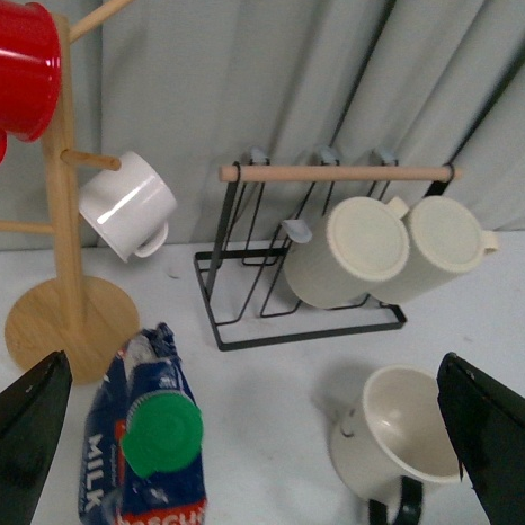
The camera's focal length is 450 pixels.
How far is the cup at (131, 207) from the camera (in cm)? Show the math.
Actual size ≈ 6.5 cm
Endpoints: (100, 235), (162, 181)
Size in the image = √((162 - 100)² + (235 - 181)²) = 82 px
Distance = focal length × actual size / size in the image = 450 × 6.5 / 82 = 35.7 cm
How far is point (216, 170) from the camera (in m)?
0.458
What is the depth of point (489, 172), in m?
0.538
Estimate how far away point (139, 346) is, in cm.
21.6
